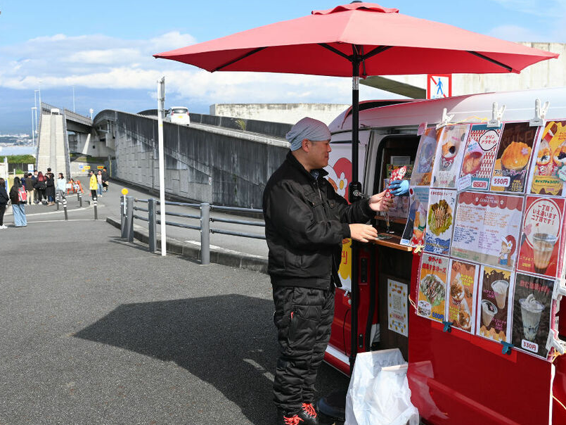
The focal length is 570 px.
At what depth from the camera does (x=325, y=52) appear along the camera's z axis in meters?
4.60

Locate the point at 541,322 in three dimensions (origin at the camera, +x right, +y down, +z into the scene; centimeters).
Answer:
(123, 53, 272)

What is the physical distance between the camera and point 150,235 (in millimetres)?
12038

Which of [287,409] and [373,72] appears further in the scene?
[373,72]

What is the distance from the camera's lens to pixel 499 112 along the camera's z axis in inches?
119

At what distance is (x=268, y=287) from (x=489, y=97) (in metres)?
5.46

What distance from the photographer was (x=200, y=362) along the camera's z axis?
526 centimetres

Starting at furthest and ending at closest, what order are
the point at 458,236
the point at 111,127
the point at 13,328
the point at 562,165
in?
the point at 111,127
the point at 13,328
the point at 458,236
the point at 562,165

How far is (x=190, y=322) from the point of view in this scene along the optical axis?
258 inches

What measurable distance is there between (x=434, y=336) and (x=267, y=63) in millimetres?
2638

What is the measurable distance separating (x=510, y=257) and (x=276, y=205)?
145 cm

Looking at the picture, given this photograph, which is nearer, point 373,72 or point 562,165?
point 562,165

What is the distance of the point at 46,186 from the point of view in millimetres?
32799

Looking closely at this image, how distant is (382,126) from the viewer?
418 centimetres

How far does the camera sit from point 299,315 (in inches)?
145

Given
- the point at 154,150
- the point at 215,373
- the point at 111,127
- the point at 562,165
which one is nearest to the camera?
the point at 562,165

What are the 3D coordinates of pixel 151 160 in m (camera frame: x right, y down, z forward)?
(-8.18, -3.22, 35.88)

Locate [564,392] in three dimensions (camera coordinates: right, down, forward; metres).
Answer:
(1.34, 0.86, 2.70)

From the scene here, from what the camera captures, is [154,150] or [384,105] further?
[154,150]

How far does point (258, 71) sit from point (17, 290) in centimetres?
558

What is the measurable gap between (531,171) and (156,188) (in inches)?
1327

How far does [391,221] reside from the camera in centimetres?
425

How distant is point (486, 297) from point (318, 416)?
1647mm
